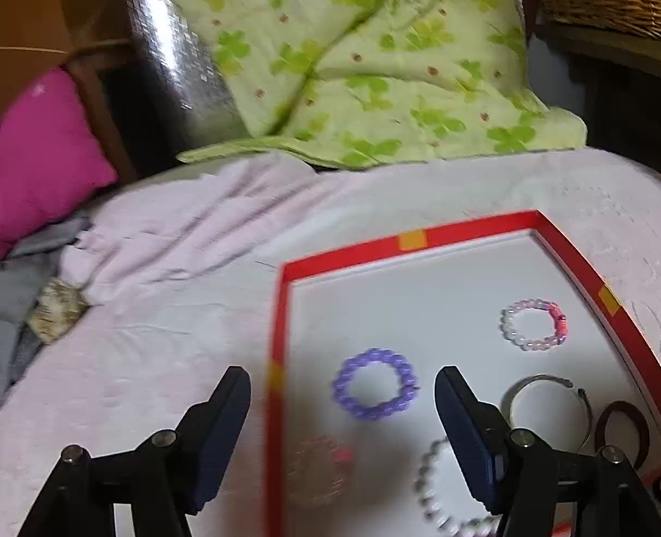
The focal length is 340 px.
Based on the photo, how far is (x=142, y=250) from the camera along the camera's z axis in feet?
1.42

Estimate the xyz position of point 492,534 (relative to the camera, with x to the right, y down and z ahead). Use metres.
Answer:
(0.088, 0.145, 0.124)

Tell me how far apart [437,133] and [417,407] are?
525mm

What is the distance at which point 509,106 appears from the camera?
0.58 metres

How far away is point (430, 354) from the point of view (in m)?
0.23

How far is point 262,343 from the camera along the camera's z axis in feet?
0.94

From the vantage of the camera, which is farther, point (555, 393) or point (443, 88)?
point (443, 88)

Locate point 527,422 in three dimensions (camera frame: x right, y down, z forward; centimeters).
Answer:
(12.3, 9.5, 16.7)

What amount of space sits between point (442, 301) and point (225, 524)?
237mm

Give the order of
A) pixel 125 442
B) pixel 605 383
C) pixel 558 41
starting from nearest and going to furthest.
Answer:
pixel 605 383, pixel 125 442, pixel 558 41

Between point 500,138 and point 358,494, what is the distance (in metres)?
0.57

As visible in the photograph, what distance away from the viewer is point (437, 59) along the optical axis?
57.9cm

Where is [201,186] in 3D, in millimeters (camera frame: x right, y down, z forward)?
(-190, -122, 460)

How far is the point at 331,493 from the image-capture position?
169mm

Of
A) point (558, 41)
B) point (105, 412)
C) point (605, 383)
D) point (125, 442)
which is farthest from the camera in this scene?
point (558, 41)

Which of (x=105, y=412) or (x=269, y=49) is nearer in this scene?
(x=105, y=412)

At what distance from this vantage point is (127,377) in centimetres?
29.0

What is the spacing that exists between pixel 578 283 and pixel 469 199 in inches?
7.60

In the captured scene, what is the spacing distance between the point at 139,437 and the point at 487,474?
27.9cm

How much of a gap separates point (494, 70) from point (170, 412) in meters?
0.84

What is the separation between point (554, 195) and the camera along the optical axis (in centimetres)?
36.7

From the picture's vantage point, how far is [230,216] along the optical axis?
427mm

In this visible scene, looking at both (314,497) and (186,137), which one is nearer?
(314,497)
